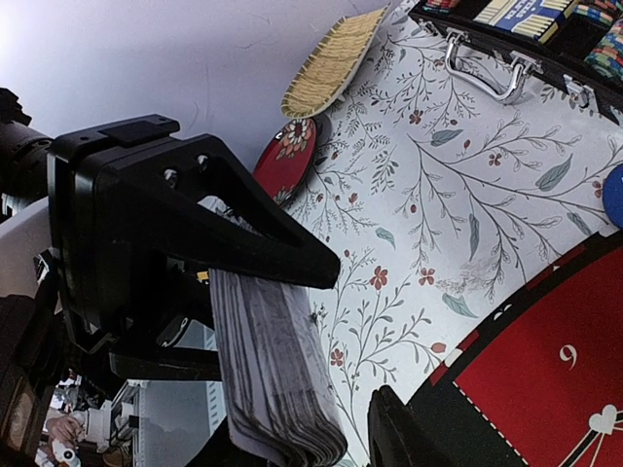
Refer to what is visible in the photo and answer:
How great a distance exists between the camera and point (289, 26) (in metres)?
0.479

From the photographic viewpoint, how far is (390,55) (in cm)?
38.3

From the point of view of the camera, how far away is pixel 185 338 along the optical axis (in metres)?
0.530

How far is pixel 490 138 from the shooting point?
23.1 cm

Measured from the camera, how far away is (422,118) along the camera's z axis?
0.981 ft

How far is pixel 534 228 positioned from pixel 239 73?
0.507m

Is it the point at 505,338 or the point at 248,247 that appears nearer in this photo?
the point at 248,247

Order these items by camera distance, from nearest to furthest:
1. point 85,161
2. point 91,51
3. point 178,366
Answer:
point 85,161
point 178,366
point 91,51

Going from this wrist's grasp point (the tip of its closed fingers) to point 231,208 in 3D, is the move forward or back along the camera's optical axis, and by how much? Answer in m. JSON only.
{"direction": "forward", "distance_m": 0.038}

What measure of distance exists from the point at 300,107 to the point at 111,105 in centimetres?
34.2

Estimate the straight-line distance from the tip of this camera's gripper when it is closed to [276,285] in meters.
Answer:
0.039

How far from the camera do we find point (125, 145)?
0.098 meters

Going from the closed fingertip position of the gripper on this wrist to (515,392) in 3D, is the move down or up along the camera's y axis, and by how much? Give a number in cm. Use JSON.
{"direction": "down", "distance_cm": 4.0}

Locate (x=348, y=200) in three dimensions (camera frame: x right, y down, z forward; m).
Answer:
(0.037, -0.032, 0.338)

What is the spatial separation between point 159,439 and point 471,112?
0.691 m

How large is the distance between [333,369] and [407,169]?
18.8 cm

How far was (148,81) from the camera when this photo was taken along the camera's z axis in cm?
48.2

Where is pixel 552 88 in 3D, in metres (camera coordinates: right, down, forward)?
(0.186, -0.111, 0.194)

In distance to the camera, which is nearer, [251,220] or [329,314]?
[251,220]

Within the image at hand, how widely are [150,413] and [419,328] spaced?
2.034 feet

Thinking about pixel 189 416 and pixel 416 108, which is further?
pixel 189 416

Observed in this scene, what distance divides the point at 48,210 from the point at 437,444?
0.779ft

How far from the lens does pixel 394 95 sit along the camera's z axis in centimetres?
34.6

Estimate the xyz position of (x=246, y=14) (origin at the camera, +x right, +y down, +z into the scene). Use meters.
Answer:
(-0.107, -0.351, 0.449)

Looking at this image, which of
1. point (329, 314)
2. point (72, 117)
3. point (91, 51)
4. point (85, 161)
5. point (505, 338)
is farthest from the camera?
point (72, 117)

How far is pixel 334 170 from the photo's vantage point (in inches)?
14.95

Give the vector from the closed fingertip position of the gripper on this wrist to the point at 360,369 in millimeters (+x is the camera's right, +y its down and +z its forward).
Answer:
(36, 57, 153)
